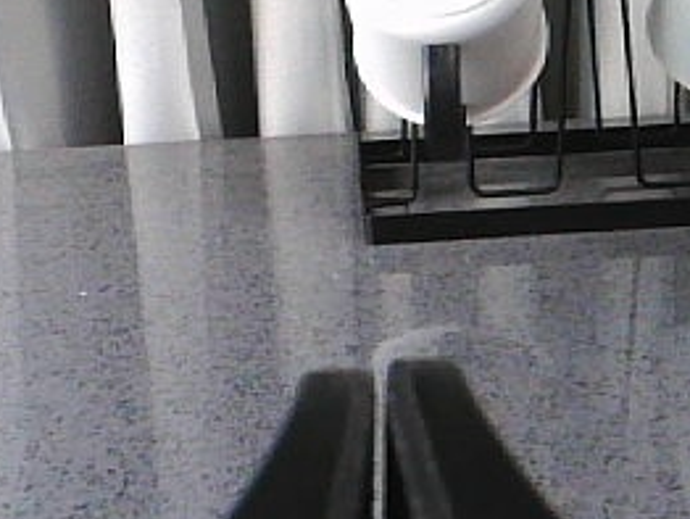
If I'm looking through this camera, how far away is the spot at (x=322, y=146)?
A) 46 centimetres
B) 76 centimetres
B
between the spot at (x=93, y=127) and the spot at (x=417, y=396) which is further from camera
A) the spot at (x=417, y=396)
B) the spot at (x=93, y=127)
B
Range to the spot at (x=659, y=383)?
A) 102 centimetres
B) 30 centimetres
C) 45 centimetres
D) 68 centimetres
C
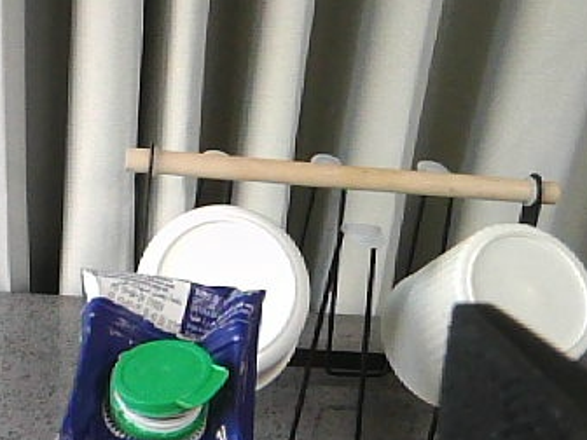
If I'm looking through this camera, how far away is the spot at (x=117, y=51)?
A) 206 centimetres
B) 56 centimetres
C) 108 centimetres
B
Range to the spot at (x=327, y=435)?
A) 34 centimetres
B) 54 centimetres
B
